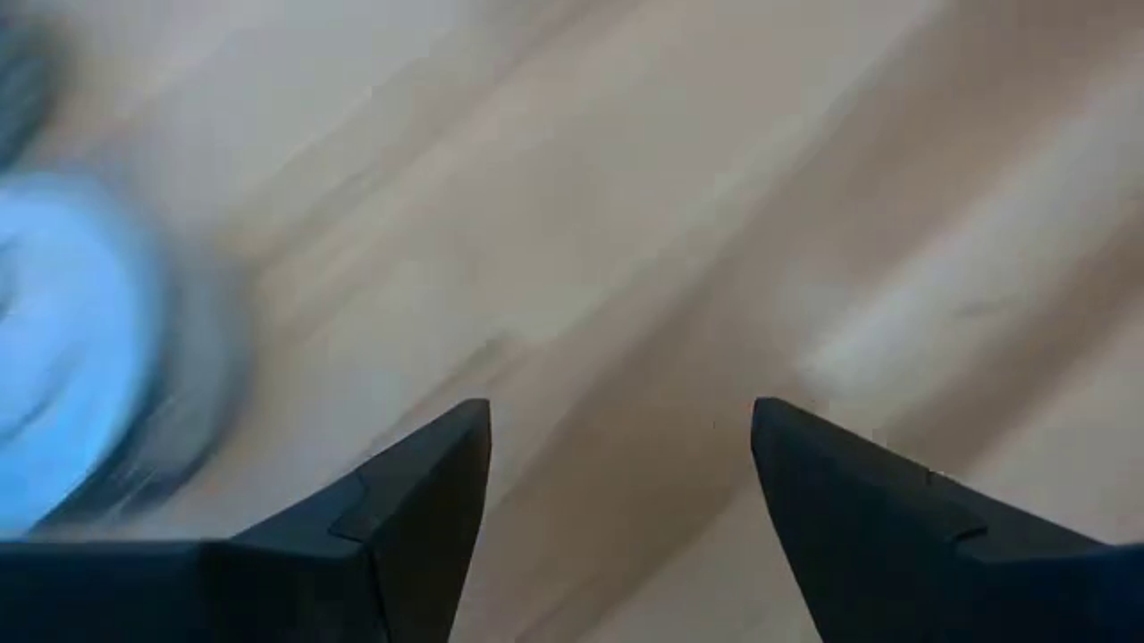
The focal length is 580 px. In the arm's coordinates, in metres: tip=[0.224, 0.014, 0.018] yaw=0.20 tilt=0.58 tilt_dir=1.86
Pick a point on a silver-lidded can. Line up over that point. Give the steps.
Silver-lidded can: pixel (120, 347)
Where the gripper would land: (626, 434)
Gap right in the picture ≈ -0.124 m
Gap up in the picture ≈ 0.021 m
Picture right, in the arm's axes = (cos(yaw), sin(yaw)) = (cos(0.20), sin(0.20)) = (0.980, 0.199)
Picture up, in the arm's axes = (-sin(yaw), cos(yaw)) = (-0.199, 0.980)
Move = gap right × picture right + gap up × picture up = -0.124 × (0.980, 0.199) + 0.021 × (-0.199, 0.980) = (-0.126, -0.004) m
Goal = tip + move = (0.224, 0.014) + (-0.126, -0.004) = (0.098, 0.010) m
Distance to move = √((-0.126)² + (-0.004)²) = 0.126 m
Lined up to begin with (within 0.02 m)? 0.126 ≥ 0.02, so no
